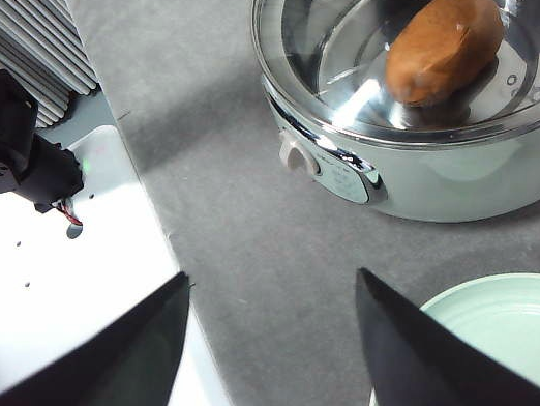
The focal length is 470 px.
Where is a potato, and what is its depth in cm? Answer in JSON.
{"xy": [445, 46], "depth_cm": 30.5}
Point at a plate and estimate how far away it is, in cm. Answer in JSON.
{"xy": [509, 340], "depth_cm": 31.0}
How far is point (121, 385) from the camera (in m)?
0.080
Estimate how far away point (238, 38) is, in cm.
51.3
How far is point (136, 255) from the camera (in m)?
0.441
